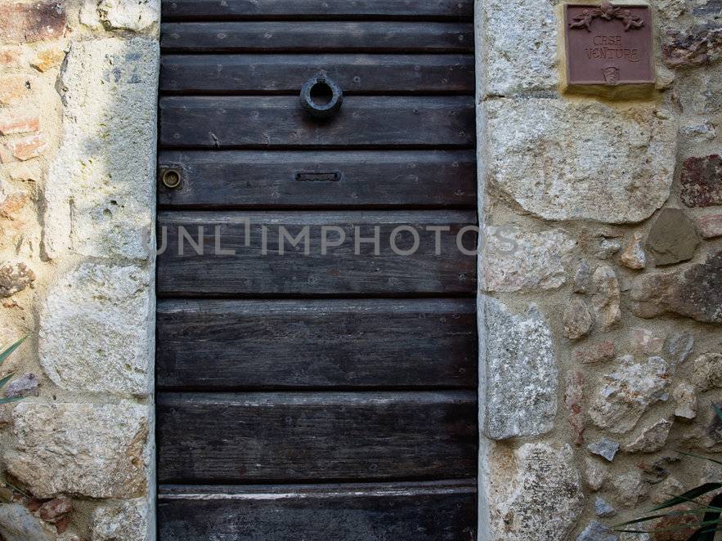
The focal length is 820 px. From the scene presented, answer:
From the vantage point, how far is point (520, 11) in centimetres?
251

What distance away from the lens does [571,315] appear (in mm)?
2447

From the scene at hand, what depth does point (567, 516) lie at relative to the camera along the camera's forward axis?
7.99 ft

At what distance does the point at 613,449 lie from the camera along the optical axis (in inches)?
96.3

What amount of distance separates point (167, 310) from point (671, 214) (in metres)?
1.56

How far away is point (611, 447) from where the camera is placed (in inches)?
96.3

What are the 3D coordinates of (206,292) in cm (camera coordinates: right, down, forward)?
(-49, 7, 257)

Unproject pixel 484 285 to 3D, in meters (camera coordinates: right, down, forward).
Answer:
(0.37, 0.04, 2.49)

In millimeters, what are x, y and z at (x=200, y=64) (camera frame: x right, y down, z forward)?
(-516, -661, 2604)

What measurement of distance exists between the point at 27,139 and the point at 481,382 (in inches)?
61.1

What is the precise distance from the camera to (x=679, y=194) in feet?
8.21

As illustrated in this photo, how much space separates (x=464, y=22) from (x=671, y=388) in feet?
4.28

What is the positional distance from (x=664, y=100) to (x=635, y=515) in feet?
4.05

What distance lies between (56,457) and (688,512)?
1816 millimetres

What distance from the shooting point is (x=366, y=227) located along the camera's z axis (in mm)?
2603

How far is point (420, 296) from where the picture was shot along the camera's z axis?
104 inches

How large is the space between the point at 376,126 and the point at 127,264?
0.88m

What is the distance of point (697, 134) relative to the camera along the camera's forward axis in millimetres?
2510
